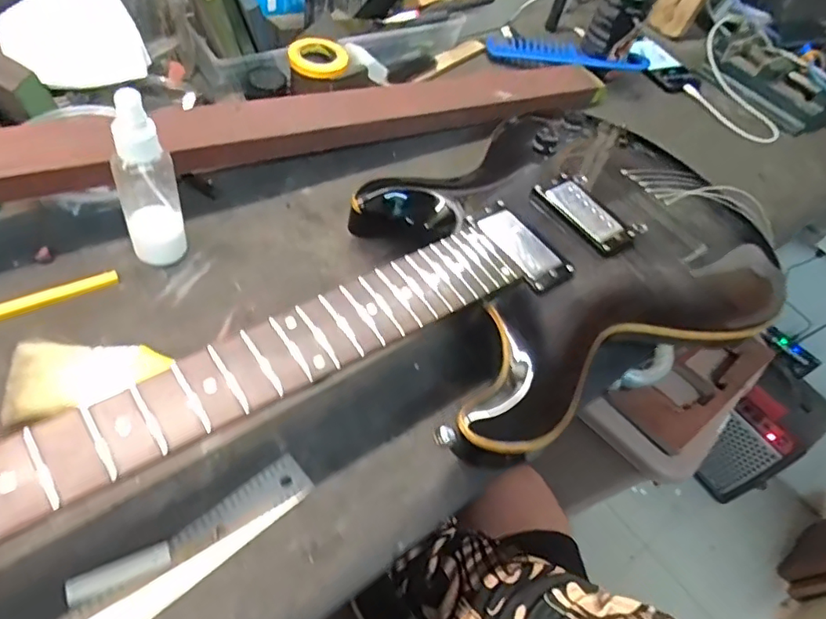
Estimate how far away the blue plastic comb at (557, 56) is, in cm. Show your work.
Endpoints: (485, 48), (649, 61)
Physical size: about 22.6 cm
Size in the image = sqrt((649 - 485)^2 + (61 - 48)^2) = 165 px
Focal length: about 550 px
Depth = focal length * physical size / size in the image = 550 * 22.6 / 165 = 75.3 cm
